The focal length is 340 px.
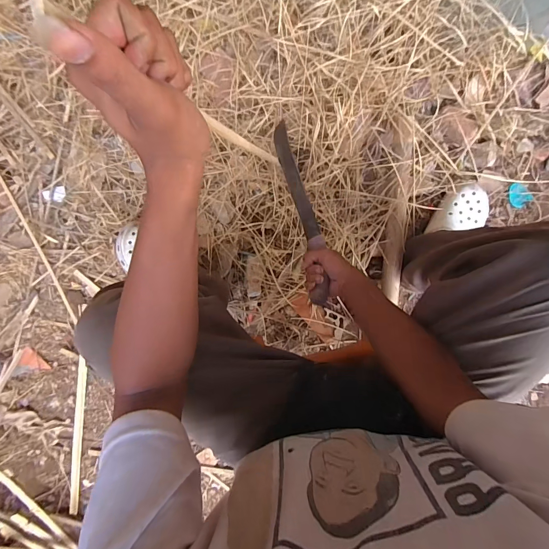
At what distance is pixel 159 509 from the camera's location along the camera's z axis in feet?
0.840

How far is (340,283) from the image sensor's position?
60.0 cm

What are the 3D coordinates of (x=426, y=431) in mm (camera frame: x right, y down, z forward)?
(191, 196, 421)

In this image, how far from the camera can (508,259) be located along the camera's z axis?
0.407 meters

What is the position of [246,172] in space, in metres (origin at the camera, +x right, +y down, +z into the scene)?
(-0.063, -0.230, 0.759)

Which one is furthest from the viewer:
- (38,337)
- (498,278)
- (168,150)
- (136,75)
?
(38,337)

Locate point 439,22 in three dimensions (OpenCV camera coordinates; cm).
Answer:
(33.4, -51.1, 68.3)

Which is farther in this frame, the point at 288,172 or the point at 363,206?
the point at 363,206

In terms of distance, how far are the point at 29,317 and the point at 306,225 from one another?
0.723 m

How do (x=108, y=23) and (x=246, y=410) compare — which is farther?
(x=246, y=410)

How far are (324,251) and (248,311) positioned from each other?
0.306m

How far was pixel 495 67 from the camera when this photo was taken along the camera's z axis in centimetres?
70.0

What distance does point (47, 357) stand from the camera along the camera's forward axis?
0.880 metres

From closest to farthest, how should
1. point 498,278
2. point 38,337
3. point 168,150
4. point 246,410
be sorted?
point 168,150, point 498,278, point 246,410, point 38,337

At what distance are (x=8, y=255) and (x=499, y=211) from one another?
3.880 feet

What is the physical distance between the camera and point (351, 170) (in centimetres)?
76.4

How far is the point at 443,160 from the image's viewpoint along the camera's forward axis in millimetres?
745

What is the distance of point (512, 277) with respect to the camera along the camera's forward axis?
15.90 inches

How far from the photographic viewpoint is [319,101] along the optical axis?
28.54 inches

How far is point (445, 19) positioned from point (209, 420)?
33.55 inches

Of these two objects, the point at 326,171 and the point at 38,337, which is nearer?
the point at 326,171

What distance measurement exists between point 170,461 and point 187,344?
0.101 metres

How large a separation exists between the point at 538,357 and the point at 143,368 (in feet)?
1.427
